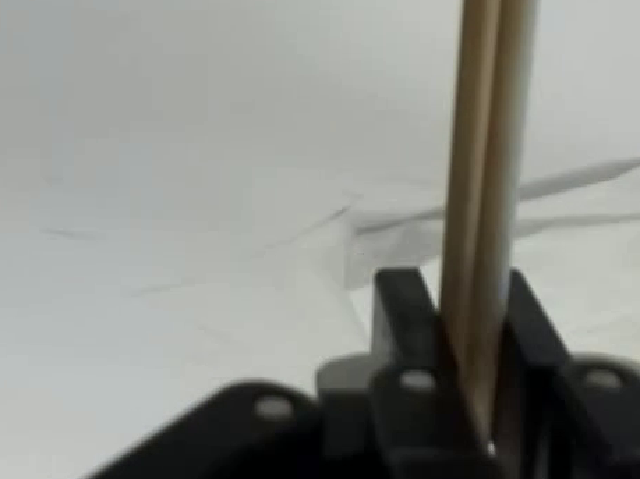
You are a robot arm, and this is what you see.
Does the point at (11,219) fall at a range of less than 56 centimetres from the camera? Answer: yes
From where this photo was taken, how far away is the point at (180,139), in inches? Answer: 10.9 inches
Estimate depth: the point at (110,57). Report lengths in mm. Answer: 256 millimetres
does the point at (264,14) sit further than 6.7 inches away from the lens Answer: yes
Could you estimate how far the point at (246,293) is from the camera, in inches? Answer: 12.9 inches
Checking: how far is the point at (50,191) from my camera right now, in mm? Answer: 297 millimetres
